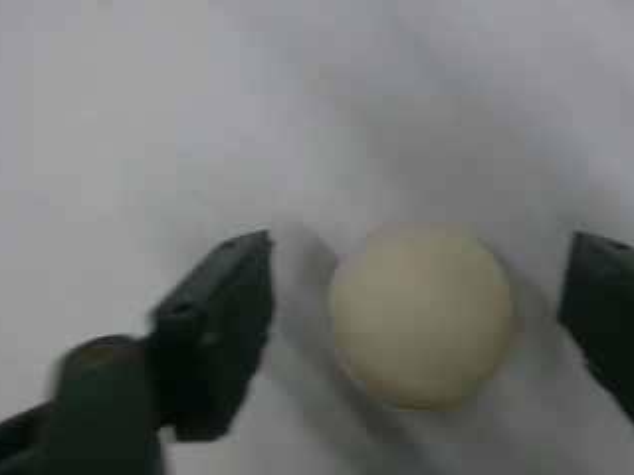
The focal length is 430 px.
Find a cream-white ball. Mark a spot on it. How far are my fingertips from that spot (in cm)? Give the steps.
Where the fingertips would meet: pixel (407, 262), depth ≈ 11.2 cm
Cream-white ball: pixel (419, 291), depth ≈ 8.0 cm
Ahead = object depth − fingertip depth = 8.0 − 11.2 = -3.2 cm
Right of the fingertips ≈ 0.0 cm
Down from the fingertips ≈ 0.4 cm
Total distance = √(ahead² + right² + down²) = √((-3.2)² + 0.0² + 0.4²) = 3.2 cm
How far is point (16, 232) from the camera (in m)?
0.114
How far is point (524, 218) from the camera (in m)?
0.119
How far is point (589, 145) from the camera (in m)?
0.122
